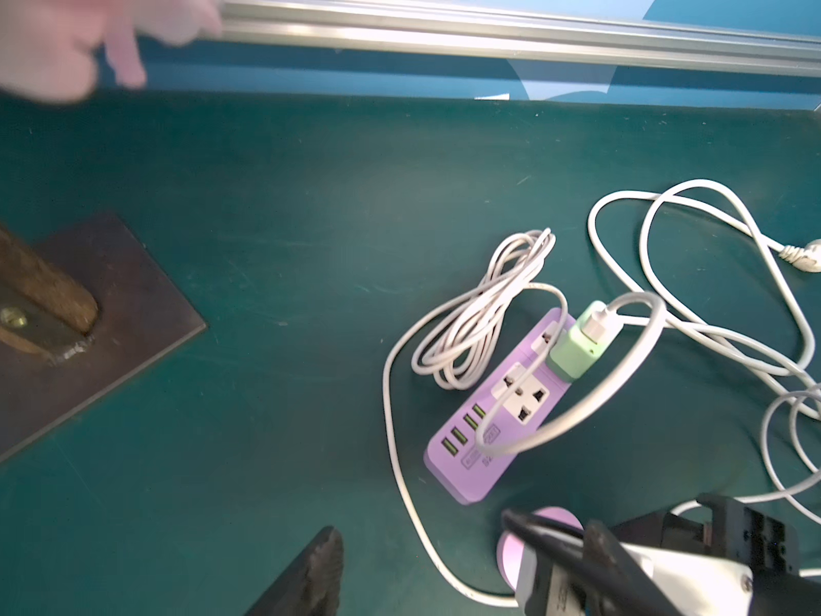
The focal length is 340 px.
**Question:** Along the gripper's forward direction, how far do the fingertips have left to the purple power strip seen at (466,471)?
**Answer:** approx. 0.099 meters

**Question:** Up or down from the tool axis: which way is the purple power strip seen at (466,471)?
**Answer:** down

